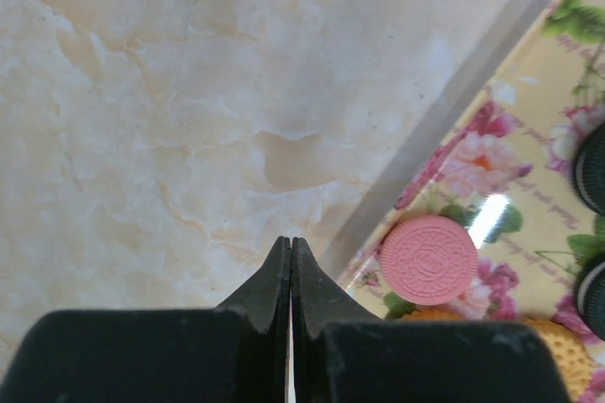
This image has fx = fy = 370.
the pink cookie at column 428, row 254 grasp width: 1.7 in
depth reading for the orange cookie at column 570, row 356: 6.7 in
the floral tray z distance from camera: 6.6 in
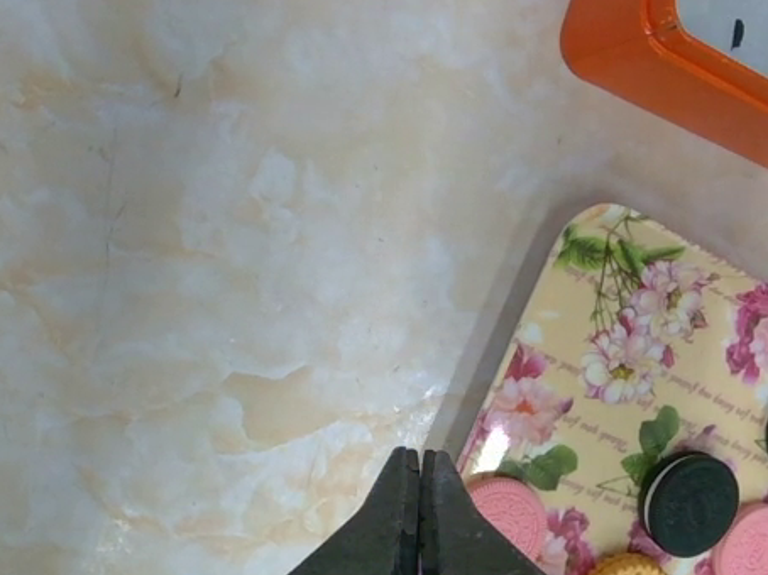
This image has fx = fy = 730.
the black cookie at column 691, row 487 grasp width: 1.8 in
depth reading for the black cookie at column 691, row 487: 12.3 in
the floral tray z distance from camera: 12.2 in
